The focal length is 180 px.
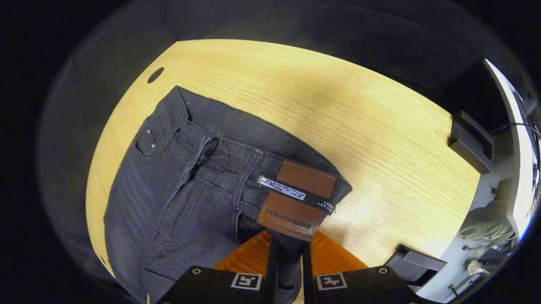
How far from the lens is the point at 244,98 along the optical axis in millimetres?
202

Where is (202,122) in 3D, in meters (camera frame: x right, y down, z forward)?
(-0.083, -0.040, 0.195)

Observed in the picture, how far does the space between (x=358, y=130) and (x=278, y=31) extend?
0.26 m

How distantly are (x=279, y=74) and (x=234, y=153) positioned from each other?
132 mm

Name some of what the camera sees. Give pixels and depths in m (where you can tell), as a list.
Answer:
- waist (222, 154): 0.166 m
- light wooden table (383, 122): 0.152 m
- black box (471, 141)

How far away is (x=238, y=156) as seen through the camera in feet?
0.52

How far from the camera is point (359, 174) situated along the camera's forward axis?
0.465 ft

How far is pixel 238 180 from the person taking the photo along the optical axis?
14.9 centimetres

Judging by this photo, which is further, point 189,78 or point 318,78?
point 189,78

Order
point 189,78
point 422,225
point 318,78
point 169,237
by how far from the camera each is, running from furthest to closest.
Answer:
point 189,78, point 318,78, point 169,237, point 422,225

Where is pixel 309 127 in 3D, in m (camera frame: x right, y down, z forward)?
(0.039, -0.029, 0.169)

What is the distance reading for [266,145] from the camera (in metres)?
0.17

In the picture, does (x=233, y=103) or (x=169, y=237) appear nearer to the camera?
(x=169, y=237)

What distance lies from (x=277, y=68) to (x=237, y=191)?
185 mm

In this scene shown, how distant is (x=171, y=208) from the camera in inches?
6.20

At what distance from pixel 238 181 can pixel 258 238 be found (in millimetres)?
59

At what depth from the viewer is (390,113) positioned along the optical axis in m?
0.15

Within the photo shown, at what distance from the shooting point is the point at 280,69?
0.21m
